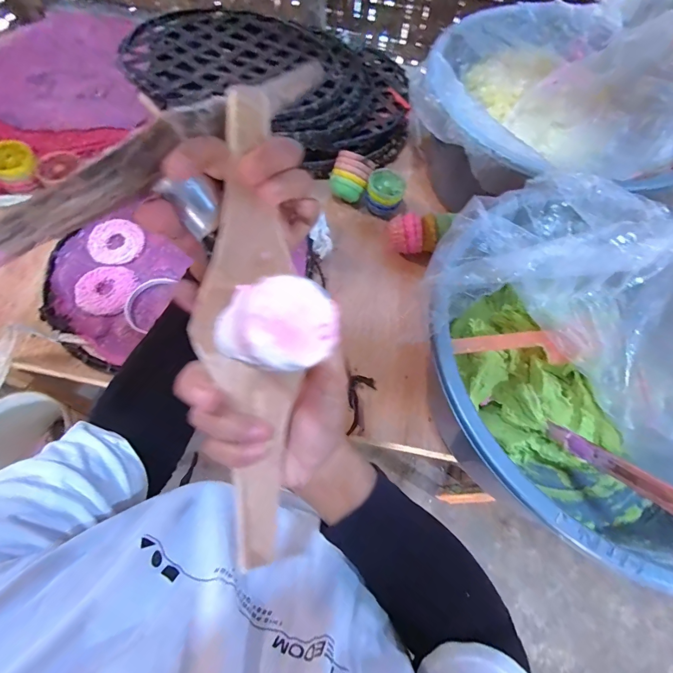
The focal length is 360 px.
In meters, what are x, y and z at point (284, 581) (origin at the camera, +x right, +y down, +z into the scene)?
(-0.039, 0.183, 0.269)

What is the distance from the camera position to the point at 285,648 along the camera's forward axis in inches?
8.54

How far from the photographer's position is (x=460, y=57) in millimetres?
571

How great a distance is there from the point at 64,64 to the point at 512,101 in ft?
2.71

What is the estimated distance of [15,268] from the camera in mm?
544

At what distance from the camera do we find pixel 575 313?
438 mm

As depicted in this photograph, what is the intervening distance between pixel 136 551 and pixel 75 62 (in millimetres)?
893

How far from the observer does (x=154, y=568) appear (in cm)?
23.4

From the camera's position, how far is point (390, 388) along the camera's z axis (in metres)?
0.50

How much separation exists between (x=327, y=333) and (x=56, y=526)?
250 millimetres

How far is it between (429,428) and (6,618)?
0.42 meters

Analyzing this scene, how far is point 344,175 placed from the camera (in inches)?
22.98

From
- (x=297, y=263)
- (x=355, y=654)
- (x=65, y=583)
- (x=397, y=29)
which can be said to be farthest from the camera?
(x=397, y=29)

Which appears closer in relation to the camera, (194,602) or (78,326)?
(194,602)

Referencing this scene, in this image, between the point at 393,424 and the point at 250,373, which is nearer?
the point at 250,373

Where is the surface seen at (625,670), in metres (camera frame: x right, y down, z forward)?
(0.871, 1.006, 1.089)

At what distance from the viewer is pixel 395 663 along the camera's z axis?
234mm

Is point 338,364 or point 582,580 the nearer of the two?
point 338,364

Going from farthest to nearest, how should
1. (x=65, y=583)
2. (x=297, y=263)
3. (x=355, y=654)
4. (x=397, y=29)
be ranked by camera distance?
(x=397, y=29) → (x=297, y=263) → (x=355, y=654) → (x=65, y=583)

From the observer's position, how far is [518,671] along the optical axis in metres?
0.25

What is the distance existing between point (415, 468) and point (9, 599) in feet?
4.11

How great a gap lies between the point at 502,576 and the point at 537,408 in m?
1.08

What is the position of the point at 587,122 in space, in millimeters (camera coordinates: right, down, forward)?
(409, -350, 590)
